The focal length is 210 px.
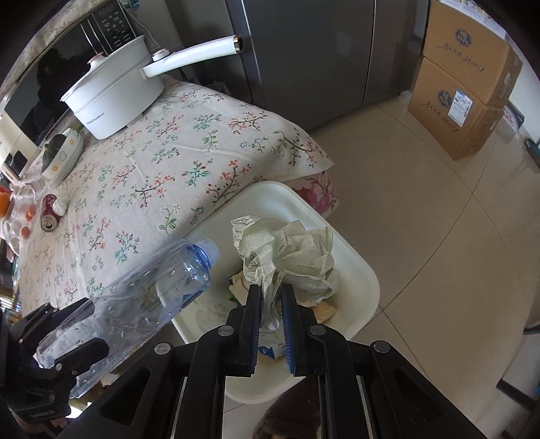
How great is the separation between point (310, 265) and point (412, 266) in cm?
47.9

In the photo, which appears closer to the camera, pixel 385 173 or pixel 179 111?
pixel 179 111

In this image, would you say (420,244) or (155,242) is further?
(420,244)

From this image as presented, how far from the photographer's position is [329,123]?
0.64m

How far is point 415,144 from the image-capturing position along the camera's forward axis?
581 mm

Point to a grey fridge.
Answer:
(304, 51)

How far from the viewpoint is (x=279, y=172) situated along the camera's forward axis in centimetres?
26.9

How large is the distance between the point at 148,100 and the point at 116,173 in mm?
190

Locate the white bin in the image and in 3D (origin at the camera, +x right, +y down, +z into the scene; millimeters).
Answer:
(358, 270), at (100, 38, 223)

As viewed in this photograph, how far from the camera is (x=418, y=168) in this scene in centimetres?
54.4

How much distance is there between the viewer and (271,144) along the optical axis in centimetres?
23.4

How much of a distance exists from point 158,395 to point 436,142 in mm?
983

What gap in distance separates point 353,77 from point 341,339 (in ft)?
2.31

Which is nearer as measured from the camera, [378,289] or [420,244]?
[378,289]

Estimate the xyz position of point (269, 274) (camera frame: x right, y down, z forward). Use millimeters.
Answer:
(-1, 20, 110)

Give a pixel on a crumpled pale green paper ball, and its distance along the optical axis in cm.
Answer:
(290, 260), 12.1 cm

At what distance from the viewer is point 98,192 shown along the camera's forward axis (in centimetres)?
26.5

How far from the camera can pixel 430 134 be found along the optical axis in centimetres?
59.3

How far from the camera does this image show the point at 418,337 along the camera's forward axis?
384 mm

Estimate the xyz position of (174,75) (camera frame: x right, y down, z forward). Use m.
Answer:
(-0.441, -0.738, 0.655)
